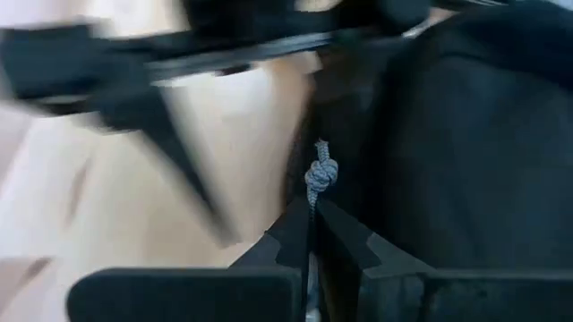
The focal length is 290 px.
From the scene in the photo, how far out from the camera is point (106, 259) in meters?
0.174

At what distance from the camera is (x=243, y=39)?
13.0cm

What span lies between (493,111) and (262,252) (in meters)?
0.213

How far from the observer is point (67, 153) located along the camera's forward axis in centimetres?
20.0

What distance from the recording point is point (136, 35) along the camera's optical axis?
0.271m

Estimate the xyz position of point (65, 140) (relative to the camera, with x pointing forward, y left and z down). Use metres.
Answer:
(0.204, 0.155, -0.014)

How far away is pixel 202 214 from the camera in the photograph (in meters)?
0.202

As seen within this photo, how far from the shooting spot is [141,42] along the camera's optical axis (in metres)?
0.111

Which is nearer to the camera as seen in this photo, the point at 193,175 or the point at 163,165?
the point at 193,175

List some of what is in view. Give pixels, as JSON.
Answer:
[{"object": "knotted grey cord", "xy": [320, 174]}]

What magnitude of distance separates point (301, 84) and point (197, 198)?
0.200m

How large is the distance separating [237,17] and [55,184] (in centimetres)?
16.3

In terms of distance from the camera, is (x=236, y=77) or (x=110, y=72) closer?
(x=110, y=72)

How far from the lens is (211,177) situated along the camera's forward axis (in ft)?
0.715

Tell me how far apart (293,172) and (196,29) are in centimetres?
13.9

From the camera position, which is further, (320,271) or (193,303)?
(320,271)

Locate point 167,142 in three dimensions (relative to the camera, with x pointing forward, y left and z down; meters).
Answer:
(0.109, 0.044, -0.007)

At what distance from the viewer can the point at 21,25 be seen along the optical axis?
0.803 feet
